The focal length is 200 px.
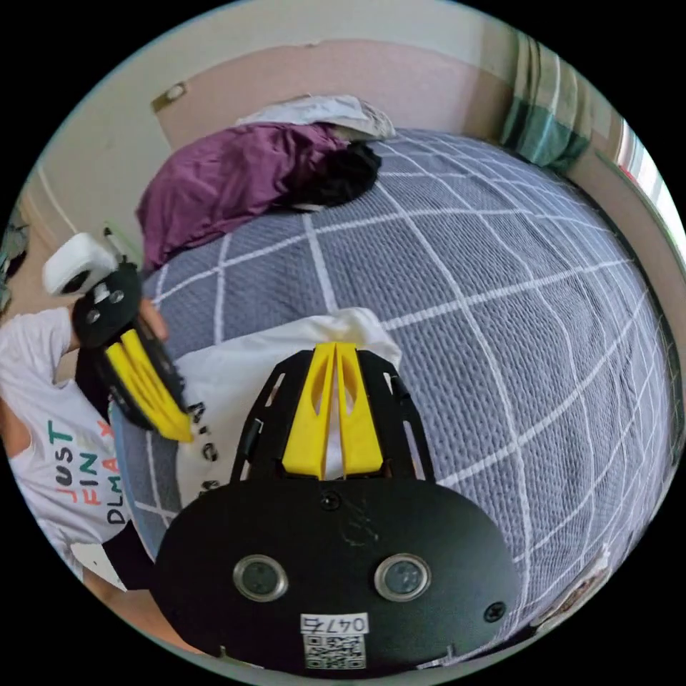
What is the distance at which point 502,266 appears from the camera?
0.234m

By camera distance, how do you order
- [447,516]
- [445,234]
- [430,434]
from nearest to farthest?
[447,516], [430,434], [445,234]

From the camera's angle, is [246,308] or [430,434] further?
[246,308]

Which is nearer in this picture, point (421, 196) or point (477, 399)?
point (477, 399)

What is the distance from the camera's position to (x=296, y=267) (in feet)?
0.853

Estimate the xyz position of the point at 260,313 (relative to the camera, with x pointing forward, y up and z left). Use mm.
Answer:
(240, 44, 106)

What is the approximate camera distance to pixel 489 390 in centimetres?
18.3

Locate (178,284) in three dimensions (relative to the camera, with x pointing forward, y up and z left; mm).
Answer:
(277, 113, 298)

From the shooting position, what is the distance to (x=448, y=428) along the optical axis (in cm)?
17.5

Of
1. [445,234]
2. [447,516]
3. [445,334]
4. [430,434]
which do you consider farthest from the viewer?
[445,234]

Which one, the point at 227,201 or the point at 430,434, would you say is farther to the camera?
the point at 227,201

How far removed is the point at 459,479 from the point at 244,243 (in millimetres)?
447

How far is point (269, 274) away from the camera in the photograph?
0.261 m

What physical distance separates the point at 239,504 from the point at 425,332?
0.217 meters

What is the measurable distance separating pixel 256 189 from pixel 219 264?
0.519 ft

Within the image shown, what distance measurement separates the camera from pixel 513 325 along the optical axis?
20.3 cm

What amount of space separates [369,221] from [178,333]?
344mm

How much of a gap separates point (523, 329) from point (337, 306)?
24.7cm

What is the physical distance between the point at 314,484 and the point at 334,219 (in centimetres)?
34.6

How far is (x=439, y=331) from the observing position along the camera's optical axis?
8.31 inches

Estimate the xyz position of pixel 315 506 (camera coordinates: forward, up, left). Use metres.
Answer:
(0.043, -0.042, 0.007)

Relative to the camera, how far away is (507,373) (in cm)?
18.6

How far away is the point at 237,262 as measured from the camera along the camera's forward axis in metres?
0.277
